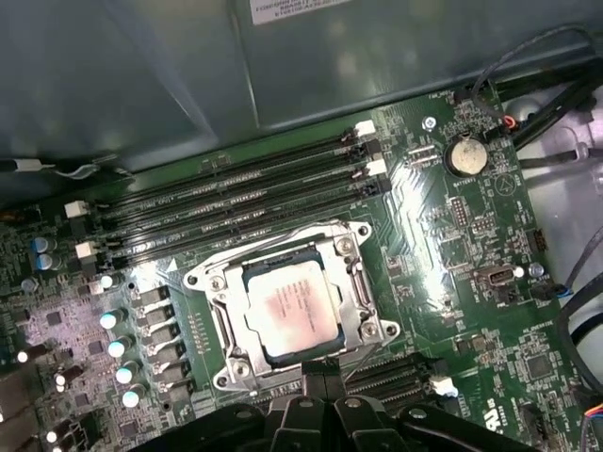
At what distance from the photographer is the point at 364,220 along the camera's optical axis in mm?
203

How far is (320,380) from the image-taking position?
0.440 ft

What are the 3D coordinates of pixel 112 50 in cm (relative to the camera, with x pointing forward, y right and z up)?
(9.6, -4.9, 4.7)

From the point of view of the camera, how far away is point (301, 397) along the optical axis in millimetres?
113

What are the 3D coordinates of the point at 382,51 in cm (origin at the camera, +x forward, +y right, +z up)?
(14.0, 3.1, 6.7)

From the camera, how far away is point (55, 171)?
0.167m

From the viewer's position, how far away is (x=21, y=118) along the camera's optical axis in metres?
0.118

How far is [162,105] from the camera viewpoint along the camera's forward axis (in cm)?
13.7

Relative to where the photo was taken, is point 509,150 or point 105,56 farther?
point 509,150

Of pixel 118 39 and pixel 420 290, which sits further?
pixel 420 290

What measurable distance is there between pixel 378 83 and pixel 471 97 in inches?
2.19

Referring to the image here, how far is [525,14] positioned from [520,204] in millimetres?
101

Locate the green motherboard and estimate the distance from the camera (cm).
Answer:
(452,282), 20.4 cm

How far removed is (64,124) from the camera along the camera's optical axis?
13.1cm

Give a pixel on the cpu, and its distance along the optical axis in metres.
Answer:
[290, 311], 0.192 metres

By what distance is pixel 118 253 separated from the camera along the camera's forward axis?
0.193 m

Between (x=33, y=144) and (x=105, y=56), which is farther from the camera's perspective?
(x=33, y=144)

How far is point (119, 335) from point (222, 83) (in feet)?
0.466

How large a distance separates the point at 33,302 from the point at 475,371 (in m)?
0.239
